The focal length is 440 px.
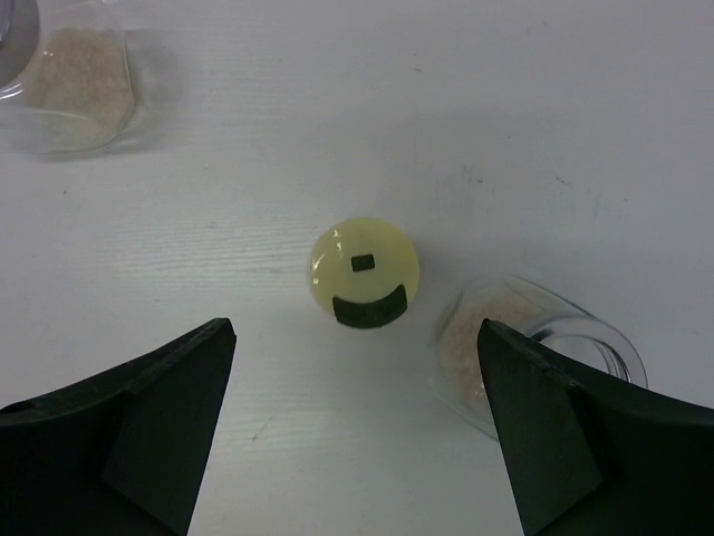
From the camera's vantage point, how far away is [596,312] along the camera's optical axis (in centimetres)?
29.6

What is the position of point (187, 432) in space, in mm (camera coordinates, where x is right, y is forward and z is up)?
(-42, 112, -42)

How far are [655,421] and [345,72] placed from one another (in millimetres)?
280

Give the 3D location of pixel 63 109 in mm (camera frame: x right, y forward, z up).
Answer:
(-190, 284, 102)

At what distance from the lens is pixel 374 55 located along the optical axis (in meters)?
0.29

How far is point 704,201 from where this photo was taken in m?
0.30

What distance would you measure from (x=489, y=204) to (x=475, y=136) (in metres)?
0.05

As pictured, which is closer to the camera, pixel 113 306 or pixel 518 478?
pixel 518 478

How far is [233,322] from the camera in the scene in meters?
0.29

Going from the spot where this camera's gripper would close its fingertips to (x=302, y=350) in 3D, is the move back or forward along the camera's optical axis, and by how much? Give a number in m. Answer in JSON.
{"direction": "forward", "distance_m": 0.140}

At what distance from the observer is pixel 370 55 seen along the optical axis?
0.29 m

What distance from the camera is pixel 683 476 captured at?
0.177ft

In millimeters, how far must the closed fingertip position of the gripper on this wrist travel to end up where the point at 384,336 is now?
145

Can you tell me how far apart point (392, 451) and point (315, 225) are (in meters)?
0.16

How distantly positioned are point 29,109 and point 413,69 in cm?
25.4

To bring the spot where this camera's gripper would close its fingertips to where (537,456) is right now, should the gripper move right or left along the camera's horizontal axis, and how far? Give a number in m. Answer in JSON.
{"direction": "right", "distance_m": 0.041}

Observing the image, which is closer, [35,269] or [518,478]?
[518,478]

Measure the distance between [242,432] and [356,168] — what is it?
0.621ft

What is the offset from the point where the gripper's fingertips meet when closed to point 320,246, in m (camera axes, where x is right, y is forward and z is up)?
(-0.014, 0.037, 0.029)

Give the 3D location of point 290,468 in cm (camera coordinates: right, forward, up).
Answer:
(-4.1, 28.8, -13.3)

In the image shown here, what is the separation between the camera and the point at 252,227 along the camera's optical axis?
288 millimetres

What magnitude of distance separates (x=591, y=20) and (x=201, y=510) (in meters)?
0.42

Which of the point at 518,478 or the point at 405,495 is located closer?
the point at 518,478

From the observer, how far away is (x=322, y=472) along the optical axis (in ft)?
0.95

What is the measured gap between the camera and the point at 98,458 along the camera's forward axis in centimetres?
7.5
